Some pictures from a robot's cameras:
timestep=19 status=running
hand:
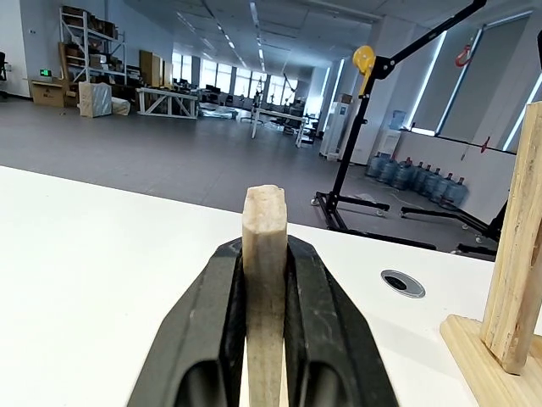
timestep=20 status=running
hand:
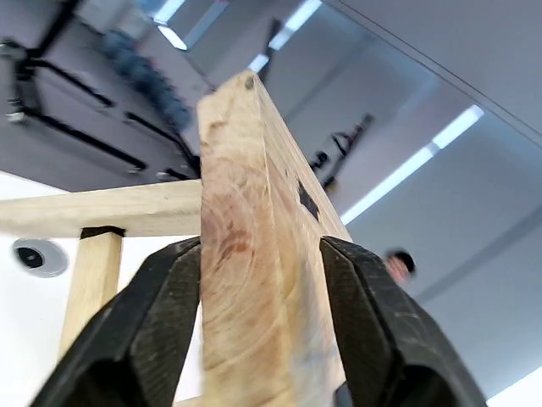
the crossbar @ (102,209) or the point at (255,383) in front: the point at (255,383)
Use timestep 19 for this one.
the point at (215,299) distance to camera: 2.5 inches
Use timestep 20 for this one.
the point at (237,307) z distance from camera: 3.0 inches
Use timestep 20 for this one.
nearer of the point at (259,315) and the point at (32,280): the point at (259,315)
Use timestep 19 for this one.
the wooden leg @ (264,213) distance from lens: 3.0 inches
